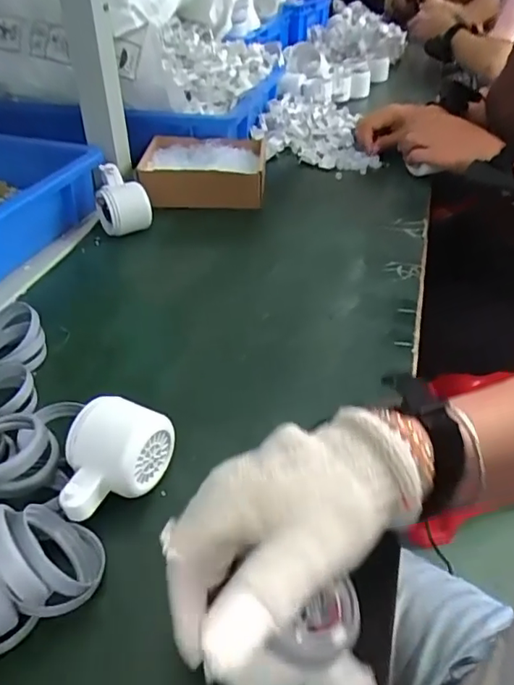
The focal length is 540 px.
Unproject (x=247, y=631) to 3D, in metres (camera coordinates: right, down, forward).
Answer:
(-0.004, 0.111, 0.208)

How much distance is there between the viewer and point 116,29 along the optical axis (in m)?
0.80

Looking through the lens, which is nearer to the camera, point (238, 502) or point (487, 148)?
point (238, 502)

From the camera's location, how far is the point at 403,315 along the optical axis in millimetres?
543

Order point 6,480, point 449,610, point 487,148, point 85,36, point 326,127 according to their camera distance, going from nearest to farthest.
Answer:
1. point 6,480
2. point 449,610
3. point 85,36
4. point 487,148
5. point 326,127

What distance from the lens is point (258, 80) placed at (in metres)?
1.02

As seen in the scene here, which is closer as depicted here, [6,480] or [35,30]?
[6,480]

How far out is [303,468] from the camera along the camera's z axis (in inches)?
10.01

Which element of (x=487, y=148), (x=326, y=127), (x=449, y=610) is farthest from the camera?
(x=326, y=127)

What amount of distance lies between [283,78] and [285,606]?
120.5 centimetres

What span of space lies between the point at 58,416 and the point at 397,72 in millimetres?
1746

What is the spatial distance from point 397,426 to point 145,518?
0.610 feet

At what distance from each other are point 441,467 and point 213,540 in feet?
0.42

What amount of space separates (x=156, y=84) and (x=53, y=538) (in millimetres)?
688

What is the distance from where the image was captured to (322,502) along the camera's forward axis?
24.3cm

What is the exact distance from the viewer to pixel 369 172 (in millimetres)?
869

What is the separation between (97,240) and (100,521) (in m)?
0.42

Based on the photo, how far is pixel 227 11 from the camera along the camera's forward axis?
1275 mm

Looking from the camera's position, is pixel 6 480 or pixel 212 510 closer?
pixel 212 510

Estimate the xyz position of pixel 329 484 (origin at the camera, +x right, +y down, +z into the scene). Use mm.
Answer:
(33, 65, 248)

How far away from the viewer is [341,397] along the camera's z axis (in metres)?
0.57

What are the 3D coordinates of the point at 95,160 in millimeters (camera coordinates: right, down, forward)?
(-203, -230, 684)

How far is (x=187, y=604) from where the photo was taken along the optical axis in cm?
25.4
